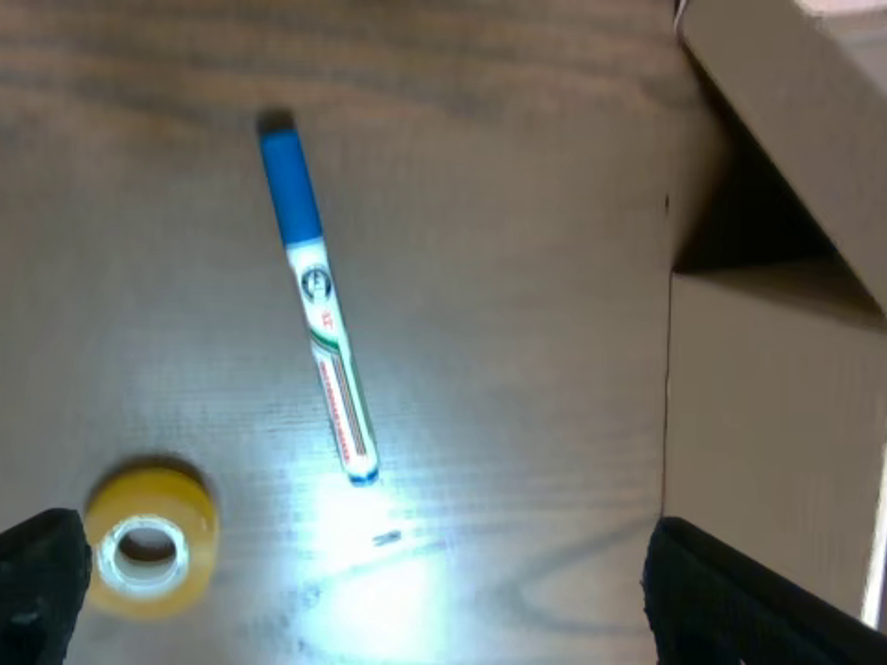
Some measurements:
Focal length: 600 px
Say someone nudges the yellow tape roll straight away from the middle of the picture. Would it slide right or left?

left

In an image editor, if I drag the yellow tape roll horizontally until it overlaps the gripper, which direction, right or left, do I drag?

right

